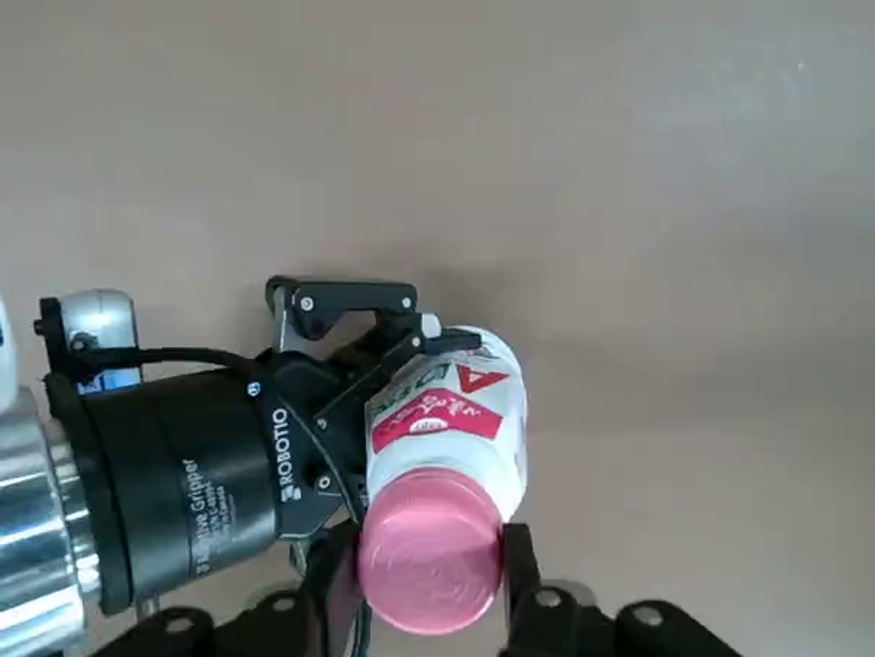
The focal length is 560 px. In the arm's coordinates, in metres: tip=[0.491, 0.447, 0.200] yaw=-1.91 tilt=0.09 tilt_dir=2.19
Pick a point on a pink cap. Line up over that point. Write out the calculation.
Pink cap: pixel (430, 562)
Where the gripper would land: (434, 545)
Error right in the picture ≈ 0.001 m
Error up in the picture ≈ 0.003 m
Picture right, in the arm's axes = (cos(yaw), sin(yaw)) = (cos(-1.91), sin(-1.91)) = (-0.333, -0.943)
Picture up, in the arm's axes = (-sin(yaw), cos(yaw)) = (0.943, -0.333)
Move = error right × picture right + error up × picture up = 0.001 × (-0.333, -0.943) + 0.003 × (0.943, -0.333) = (0.002, -0.002) m
New position = tip + move = (0.491, 0.447) + (0.002, -0.002) = (0.493, 0.445) m
Length of the move = √(0.002² + (-0.002)²) = 0.003 m
Lined up already (within 0.02 m)? 0.003 < 0.02, so yes
